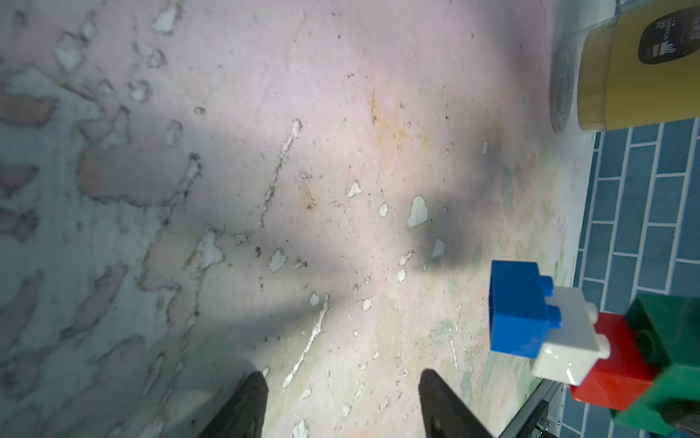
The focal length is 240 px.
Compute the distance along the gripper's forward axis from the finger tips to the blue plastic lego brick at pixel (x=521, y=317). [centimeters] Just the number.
1.9
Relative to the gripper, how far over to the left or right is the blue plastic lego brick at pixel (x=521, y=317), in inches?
3.1 to the right
